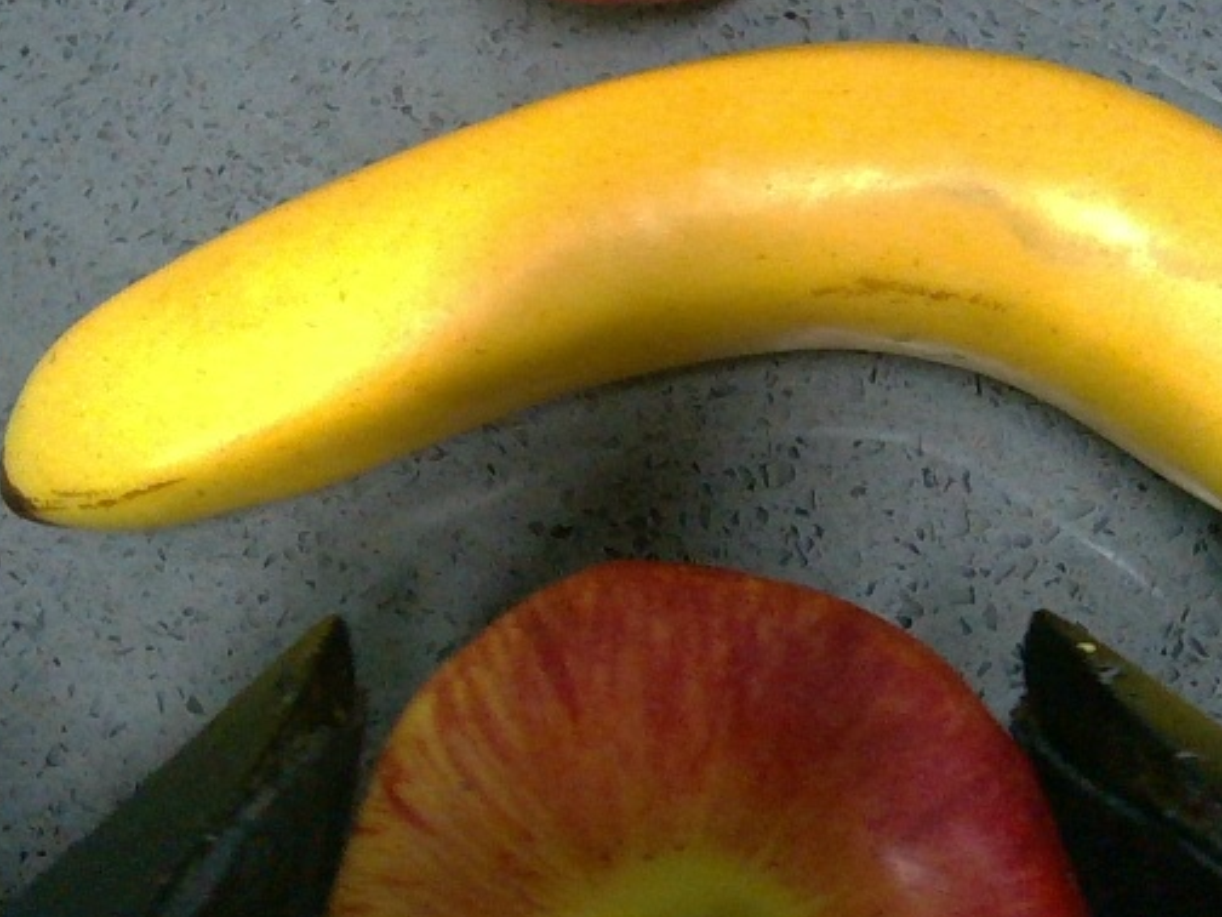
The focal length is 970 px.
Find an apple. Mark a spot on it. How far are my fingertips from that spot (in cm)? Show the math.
Where the fingertips would meet: pixel (682, 600), depth ~ 10.2 cm
Apple: pixel (706, 799), depth ~ 7.2 cm
Forward = object depth - fingertip depth = 7.2 - 10.2 = -3.0 cm
Right of the fingertips ~ -0.1 cm
Down from the fingertips ~ 1.0 cm
Straight-line distance = sqrt(forward**2 + right**2 + down**2) = sqrt((-3.0)**2 + (-0.1)**2 + 1.0**2) = 3.2 cm
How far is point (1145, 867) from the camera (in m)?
0.080
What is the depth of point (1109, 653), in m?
0.085
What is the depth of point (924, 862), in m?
0.069
